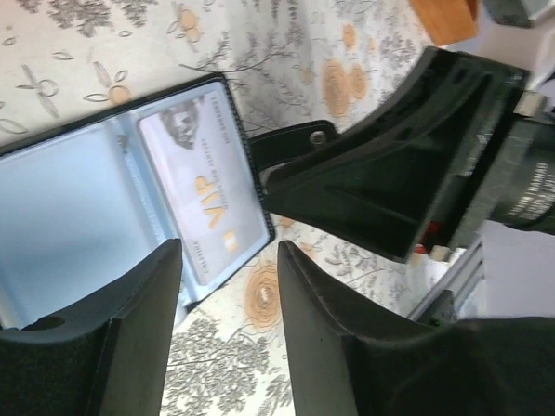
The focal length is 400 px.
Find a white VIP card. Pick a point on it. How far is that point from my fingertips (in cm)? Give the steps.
Where the fingertips would meet: at (230, 247), depth: about 14.9 cm
White VIP card: at (191, 135), depth: about 19.1 cm
Ahead = object depth - fingertip depth = 19.1 - 14.9 = 4.2 cm
Right of the fingertips: about -1.9 cm
Down from the fingertips: about -4.8 cm
Total distance = sqrt(ahead^2 + right^2 + down^2) = sqrt(4.2^2 + (-1.9)^2 + (-4.8)^2) = 6.7 cm
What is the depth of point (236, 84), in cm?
23.1
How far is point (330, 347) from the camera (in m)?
0.068
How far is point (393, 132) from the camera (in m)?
0.190
